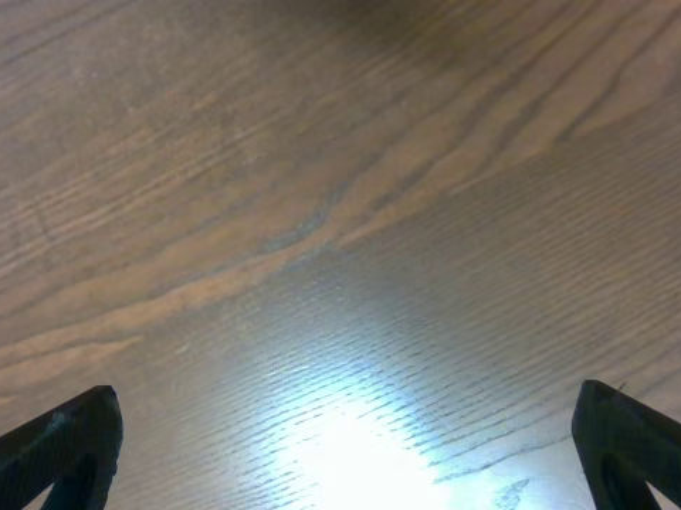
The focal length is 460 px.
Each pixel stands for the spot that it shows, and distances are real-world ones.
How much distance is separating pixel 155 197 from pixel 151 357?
10.4 cm

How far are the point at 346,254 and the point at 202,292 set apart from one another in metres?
0.096

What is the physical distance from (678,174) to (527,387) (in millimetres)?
151

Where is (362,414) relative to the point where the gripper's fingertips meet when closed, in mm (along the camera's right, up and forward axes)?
(13, -66, 196)

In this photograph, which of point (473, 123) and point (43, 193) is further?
point (43, 193)

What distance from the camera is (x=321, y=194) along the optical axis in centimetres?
28.1

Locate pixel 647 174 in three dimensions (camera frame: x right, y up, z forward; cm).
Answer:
(17.7, 4.6, 26.1)

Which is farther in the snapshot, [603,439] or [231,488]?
[231,488]

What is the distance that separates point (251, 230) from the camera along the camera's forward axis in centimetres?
28.7

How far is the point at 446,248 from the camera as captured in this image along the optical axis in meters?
0.276

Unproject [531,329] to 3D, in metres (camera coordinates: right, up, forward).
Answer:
(0.115, -0.045, 0.276)

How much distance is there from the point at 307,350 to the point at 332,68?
0.568ft

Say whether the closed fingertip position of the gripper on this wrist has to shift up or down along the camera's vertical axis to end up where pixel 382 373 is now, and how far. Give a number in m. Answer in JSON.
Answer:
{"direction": "down", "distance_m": 0.039}

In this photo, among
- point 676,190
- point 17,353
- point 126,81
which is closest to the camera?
point 676,190

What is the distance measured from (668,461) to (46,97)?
353mm

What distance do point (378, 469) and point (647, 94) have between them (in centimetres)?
27.6

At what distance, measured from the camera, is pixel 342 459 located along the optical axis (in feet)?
0.966

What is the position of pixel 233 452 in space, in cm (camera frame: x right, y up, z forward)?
(-7.0, -13.0, 30.1)

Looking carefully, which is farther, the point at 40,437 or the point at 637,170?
the point at 637,170

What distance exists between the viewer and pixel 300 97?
0.910 feet

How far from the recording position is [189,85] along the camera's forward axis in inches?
11.15

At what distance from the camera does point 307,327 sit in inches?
11.39

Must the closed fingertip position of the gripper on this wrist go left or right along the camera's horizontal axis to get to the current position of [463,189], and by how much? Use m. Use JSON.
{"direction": "right", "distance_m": 0.072}

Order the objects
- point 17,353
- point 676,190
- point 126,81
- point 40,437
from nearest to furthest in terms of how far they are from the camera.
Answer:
point 40,437, point 676,190, point 126,81, point 17,353

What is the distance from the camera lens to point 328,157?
10.97 inches

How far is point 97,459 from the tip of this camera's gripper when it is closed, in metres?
0.048

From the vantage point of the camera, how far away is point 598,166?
10.39 inches
